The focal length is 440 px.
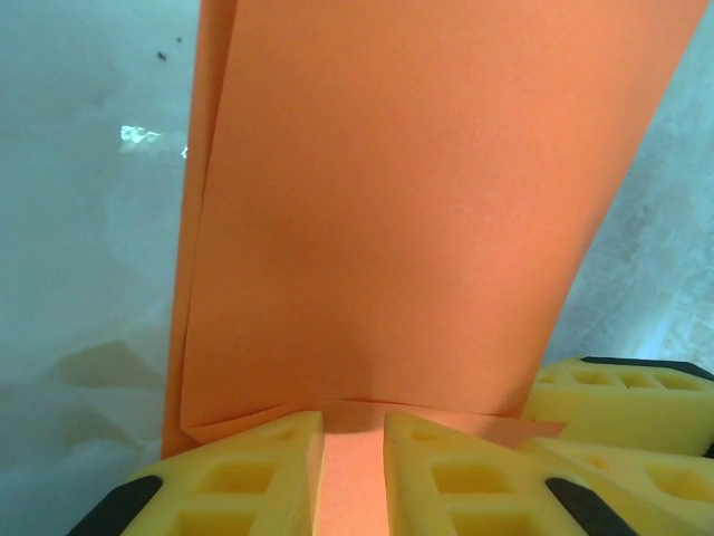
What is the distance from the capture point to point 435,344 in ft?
0.324

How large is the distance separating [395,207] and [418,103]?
19 millimetres

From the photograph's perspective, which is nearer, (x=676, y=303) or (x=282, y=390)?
(x=282, y=390)

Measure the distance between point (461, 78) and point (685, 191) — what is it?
0.511ft

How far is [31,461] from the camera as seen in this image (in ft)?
0.202

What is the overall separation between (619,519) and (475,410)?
0.059 meters

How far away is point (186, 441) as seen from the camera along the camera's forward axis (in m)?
0.076

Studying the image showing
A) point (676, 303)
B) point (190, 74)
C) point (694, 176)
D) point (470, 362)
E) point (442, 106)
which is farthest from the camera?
point (676, 303)

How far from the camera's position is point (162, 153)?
59 millimetres

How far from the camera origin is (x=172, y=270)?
65 mm

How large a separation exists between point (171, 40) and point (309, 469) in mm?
68

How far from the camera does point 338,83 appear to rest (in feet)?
0.225

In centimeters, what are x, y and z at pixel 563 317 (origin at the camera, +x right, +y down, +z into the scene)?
(7.3, 1.6, 14.8)

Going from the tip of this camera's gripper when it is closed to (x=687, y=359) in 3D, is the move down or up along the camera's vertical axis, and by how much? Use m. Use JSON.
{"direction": "down", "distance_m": 0.021}

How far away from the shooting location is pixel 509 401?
0.117 meters

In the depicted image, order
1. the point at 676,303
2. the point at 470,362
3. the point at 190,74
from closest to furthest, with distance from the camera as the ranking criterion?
the point at 190,74, the point at 470,362, the point at 676,303

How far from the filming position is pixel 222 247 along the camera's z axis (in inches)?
2.65

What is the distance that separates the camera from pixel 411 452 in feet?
0.234

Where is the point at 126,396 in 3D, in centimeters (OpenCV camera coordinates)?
(-3.4, 1.9, 6.7)

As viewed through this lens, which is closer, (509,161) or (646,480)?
(646,480)

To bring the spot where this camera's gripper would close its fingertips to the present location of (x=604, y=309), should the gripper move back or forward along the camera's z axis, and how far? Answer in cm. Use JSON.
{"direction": "forward", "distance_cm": 7.4}

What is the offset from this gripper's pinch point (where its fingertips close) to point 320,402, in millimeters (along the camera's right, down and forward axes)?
(-7, -8, -7)

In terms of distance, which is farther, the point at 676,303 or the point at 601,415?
the point at 676,303

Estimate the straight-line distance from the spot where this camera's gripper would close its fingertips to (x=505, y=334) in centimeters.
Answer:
4.8

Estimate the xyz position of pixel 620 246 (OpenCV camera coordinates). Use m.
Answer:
(0.099, -0.009, 0.159)

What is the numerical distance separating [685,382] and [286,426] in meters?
0.105
